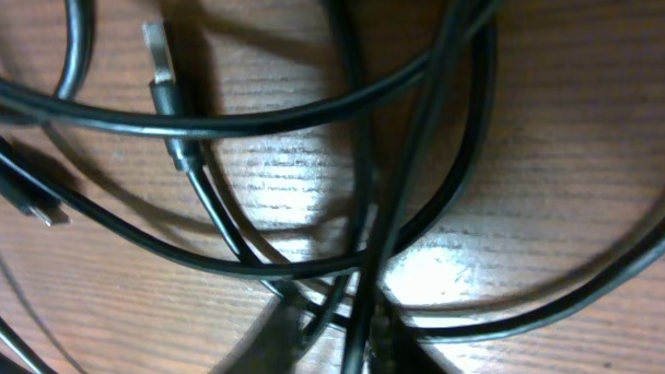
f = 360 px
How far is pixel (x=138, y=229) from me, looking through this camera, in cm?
11.3cm
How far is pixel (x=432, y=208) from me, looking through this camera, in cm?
8.9cm
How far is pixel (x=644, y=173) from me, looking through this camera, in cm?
7.9cm
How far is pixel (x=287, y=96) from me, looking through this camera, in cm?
8.7cm
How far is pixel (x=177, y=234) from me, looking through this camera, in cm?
11.5cm
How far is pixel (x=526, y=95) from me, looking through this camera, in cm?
7.7cm
